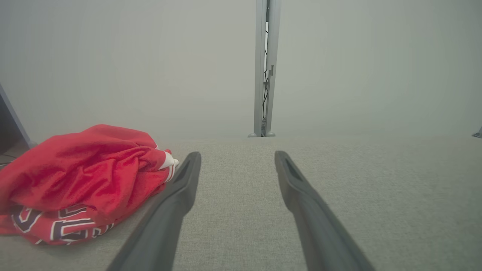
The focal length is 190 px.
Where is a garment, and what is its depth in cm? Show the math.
Position in the image: (83, 180)
Opposite edges: (72, 133), (98, 234)
Size in the image = sqrt((98 - 72)**2 + (234 - 133)**2) = 104 px
True size ~ 12.0 cm
Distance = focal length * true size / size in the image = 190 * 12.0 / 104 = 21.9 cm
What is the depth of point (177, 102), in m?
0.69
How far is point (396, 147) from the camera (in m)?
0.40
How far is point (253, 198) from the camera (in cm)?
26.2
